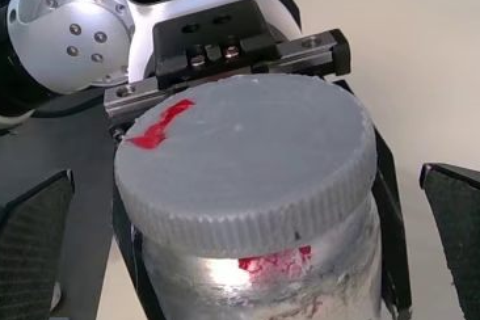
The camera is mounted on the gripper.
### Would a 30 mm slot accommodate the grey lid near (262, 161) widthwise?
nope

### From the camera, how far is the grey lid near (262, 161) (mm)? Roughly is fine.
82 mm

